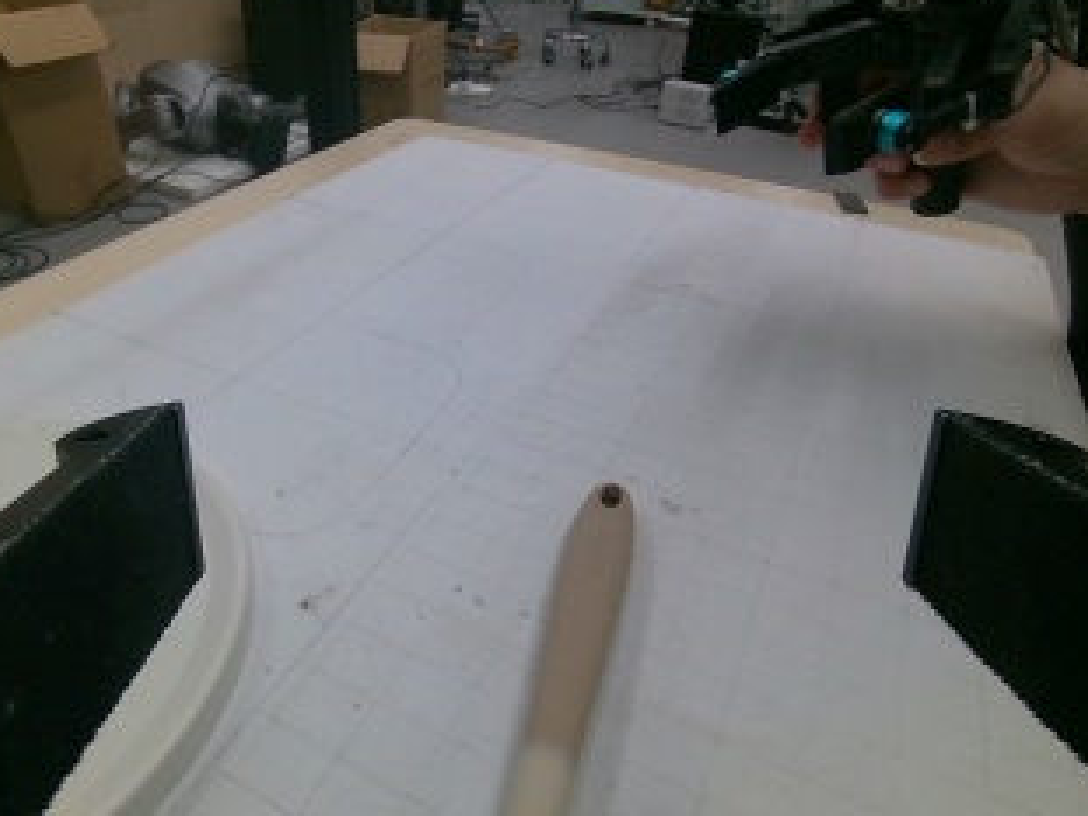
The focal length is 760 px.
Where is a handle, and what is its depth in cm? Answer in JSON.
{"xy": [603, 530], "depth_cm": 27.3}
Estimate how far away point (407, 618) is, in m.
0.257
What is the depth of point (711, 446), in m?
0.342
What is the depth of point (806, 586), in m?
0.276
